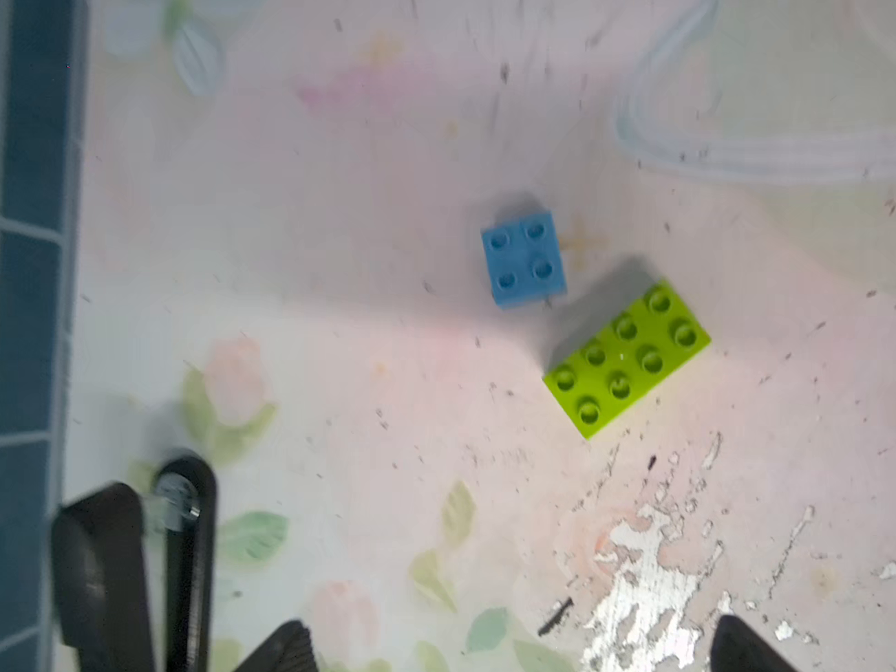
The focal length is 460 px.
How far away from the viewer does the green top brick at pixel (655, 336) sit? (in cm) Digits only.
19.9
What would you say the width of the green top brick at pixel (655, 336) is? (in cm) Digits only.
3.2
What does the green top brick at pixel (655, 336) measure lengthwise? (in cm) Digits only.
6.7
